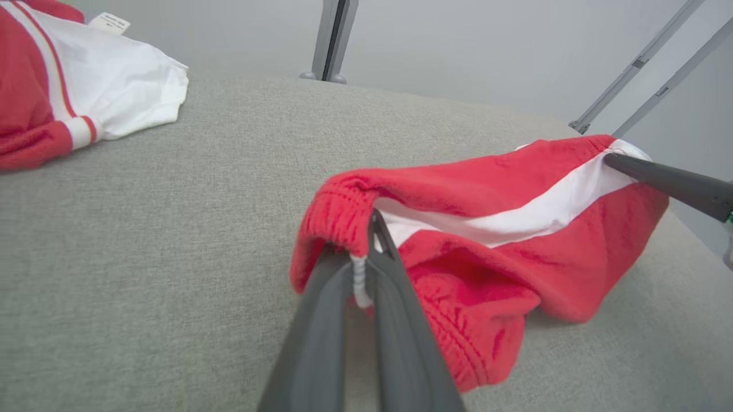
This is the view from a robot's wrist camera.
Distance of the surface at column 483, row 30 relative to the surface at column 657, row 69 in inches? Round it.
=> 31 inches
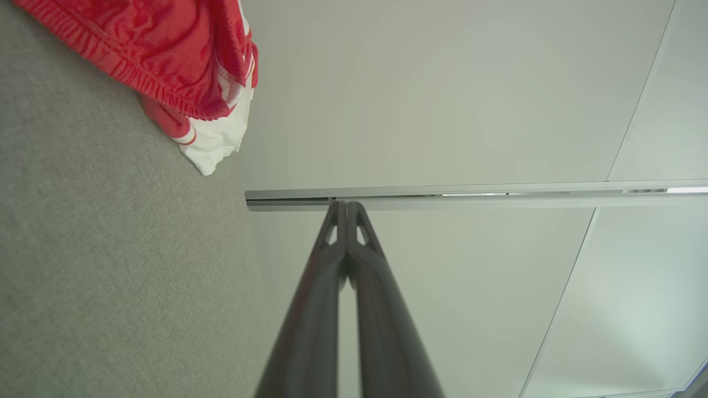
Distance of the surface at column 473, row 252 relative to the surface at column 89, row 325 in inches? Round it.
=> 35 inches
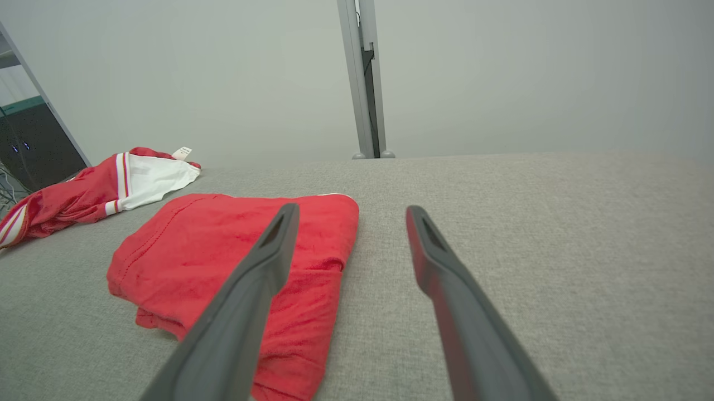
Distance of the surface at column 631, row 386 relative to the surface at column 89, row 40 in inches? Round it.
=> 46 inches
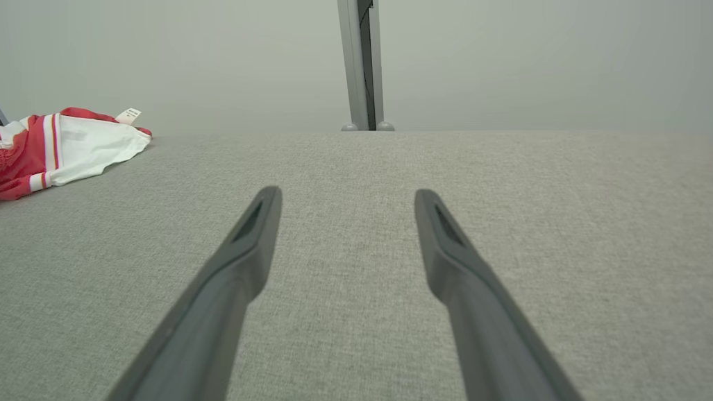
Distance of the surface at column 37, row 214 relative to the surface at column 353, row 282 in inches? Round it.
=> 13 inches
